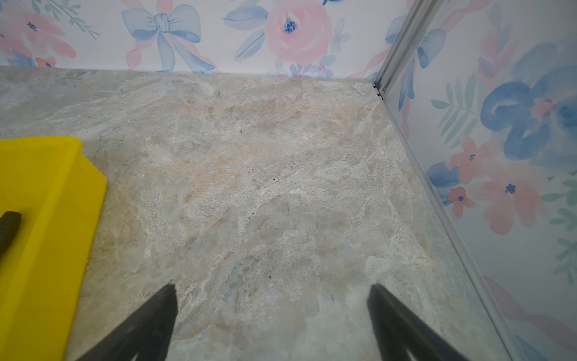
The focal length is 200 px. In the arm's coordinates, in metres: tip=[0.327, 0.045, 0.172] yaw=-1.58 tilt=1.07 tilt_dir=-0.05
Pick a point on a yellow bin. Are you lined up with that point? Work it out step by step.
Yellow bin: at (41, 189)
Where the gripper would land if it went straight down: (260, 315)
Gap right in the image ≈ -0.303 m
Gap up in the image ≈ 0.136 m
Image right, in the arm's axes = (cos(yaw), sin(yaw)) = (cos(-1.58), sin(-1.58)) = (-0.009, -1.000)
Image up, in the arm's axes = (-sin(yaw), cos(yaw)) = (1.000, -0.009)
Move = gap right × image right + gap up × image up = -0.303 × (-0.009, -1.000) + 0.136 × (1.000, -0.009) = (0.139, 0.302) m
Target = tip + move = (0.327, 0.045) + (0.139, 0.302) = (0.466, 0.347) m
Length of the move = √(0.139² + 0.302²) = 0.332 m
Lined up (within 0.02 m)? 0.332 ≥ 0.02, so no
